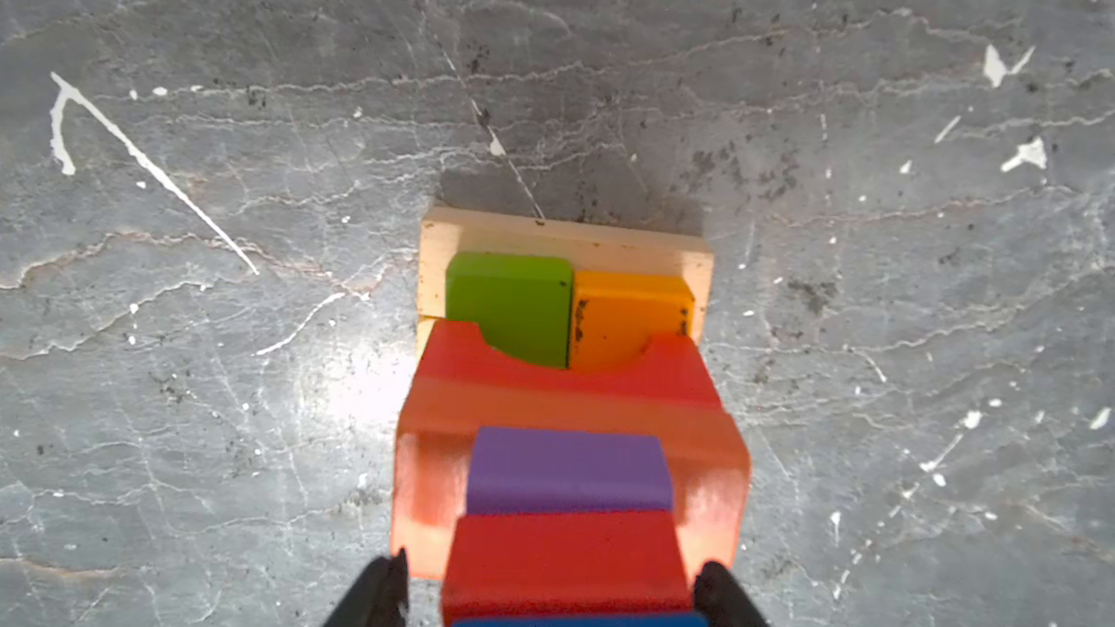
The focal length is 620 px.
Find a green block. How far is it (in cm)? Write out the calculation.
Pixel: (511, 300)
Opposite edges: (445, 304), (569, 313)
Span in pixels = √((569 − 445)² + (313 − 304)²) = 124 px
Real span ≈ 2.9 cm
Depth = focal length × real span / span in pixels = 620 × 2.9 / 124 = 14.5 cm
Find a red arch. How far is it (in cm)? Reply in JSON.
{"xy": [563, 390], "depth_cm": 11.6}
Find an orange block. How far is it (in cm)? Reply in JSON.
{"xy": [623, 308], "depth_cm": 14.4}
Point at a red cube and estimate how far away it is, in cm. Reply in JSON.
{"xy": [563, 557], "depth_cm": 7.9}
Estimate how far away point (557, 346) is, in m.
0.145
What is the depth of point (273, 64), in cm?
16.0
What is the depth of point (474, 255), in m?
0.152
